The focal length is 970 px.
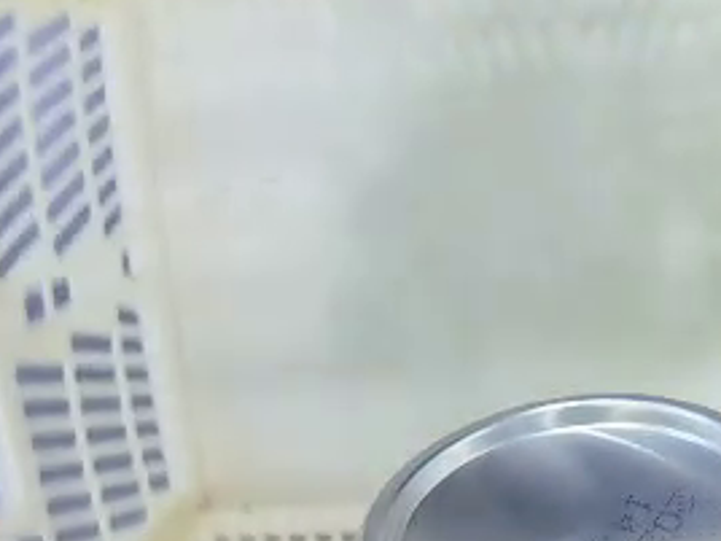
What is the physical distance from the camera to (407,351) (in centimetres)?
39.9

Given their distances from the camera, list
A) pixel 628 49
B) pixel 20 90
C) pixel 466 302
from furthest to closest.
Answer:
pixel 466 302, pixel 628 49, pixel 20 90

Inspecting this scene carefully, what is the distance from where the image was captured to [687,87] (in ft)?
1.153

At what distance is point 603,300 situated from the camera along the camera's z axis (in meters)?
0.376

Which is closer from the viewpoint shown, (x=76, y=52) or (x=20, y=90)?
(x=20, y=90)

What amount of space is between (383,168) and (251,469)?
14.7 cm

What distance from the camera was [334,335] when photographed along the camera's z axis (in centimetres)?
40.5

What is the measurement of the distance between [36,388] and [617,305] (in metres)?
0.221

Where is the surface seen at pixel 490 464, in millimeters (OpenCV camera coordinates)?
(16, 25, 121)

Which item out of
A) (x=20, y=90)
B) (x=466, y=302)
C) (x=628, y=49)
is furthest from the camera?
(x=466, y=302)

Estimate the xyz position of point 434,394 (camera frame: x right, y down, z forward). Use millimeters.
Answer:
(30, 51, 399)

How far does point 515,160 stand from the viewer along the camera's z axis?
37.3cm

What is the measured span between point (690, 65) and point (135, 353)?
248 mm

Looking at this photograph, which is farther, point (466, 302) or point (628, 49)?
point (466, 302)

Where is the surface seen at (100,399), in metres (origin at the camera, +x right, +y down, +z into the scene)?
(-0.100, 0.048, 0.361)

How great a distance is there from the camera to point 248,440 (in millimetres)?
423

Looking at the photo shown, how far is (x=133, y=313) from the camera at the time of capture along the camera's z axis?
39.2 centimetres

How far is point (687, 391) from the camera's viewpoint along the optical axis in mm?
375

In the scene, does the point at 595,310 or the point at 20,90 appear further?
the point at 595,310

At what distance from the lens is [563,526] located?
109 mm

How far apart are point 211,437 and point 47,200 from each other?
14.4 cm

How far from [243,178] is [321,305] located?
61 mm

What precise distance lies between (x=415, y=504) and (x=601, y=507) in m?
0.023
